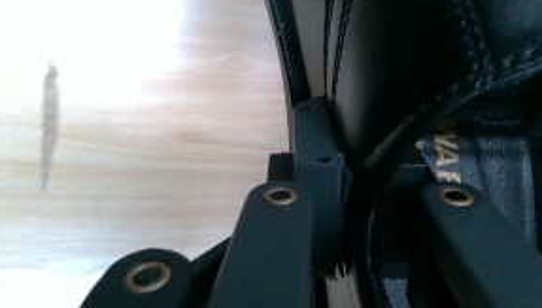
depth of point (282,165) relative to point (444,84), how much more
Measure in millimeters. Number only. 28
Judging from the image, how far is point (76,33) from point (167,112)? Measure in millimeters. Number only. 80
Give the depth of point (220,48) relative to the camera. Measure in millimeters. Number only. 310
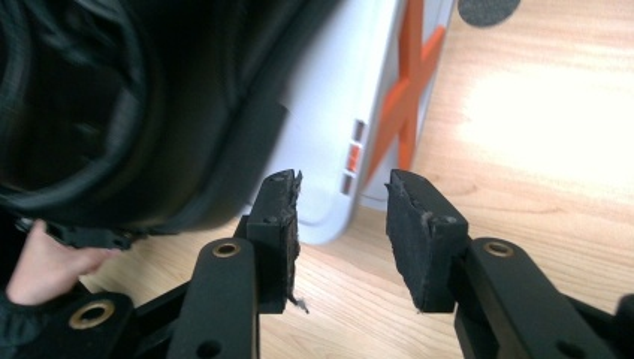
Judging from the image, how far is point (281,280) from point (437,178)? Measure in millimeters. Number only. 263
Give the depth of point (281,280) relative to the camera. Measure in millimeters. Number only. 78
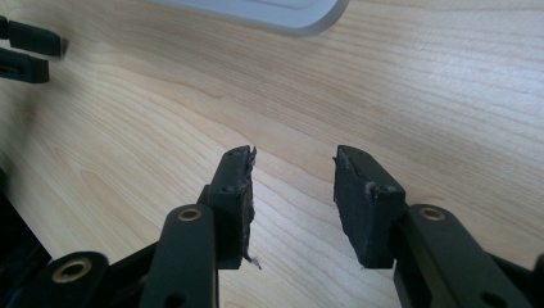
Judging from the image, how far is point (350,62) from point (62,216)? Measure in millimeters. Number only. 341
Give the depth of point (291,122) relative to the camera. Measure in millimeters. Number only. 159
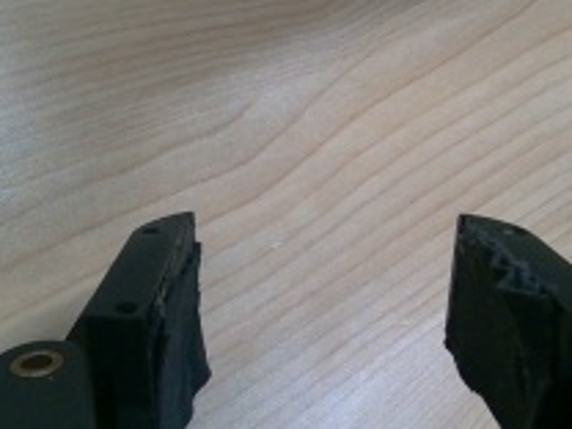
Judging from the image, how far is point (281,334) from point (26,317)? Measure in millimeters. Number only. 60
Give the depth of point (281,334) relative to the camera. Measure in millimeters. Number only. 149
